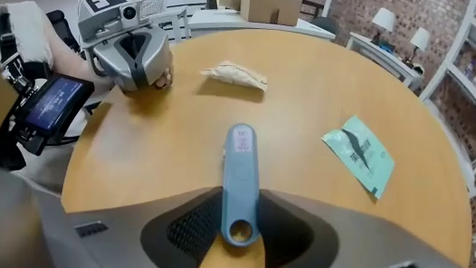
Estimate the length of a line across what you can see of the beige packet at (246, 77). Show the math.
Physical size ≈ 8.9 cm
Endpoints: (211, 67), (267, 83)
Apparent size = √((267 - 211)² + (83 - 67)²) = 58 px
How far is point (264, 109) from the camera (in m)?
0.185
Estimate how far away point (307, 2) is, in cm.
201.9
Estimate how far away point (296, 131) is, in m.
0.164
